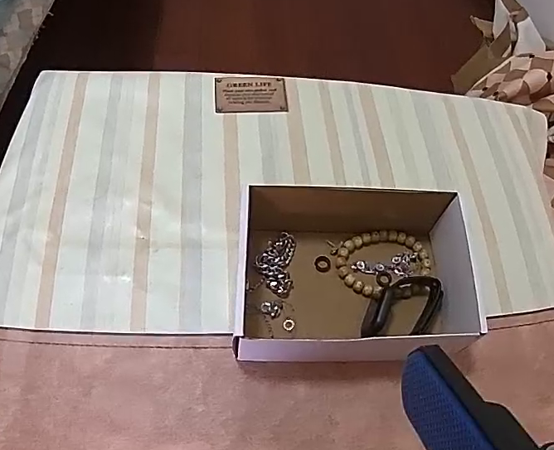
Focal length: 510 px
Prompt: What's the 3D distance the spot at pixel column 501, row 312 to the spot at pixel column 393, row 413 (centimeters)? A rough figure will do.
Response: Close to 14 centimeters.

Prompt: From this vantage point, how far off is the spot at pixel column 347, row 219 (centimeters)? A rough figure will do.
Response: It's 43 centimeters away.

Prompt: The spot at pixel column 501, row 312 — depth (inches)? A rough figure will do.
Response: The spot at pixel column 501, row 312 sits about 17 inches away.

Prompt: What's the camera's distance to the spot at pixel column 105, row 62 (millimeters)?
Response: Depth: 1141 millimeters.

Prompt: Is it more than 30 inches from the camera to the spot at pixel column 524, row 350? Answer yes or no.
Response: No

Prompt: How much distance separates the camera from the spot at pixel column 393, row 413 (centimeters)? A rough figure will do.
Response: Its depth is about 38 centimeters.

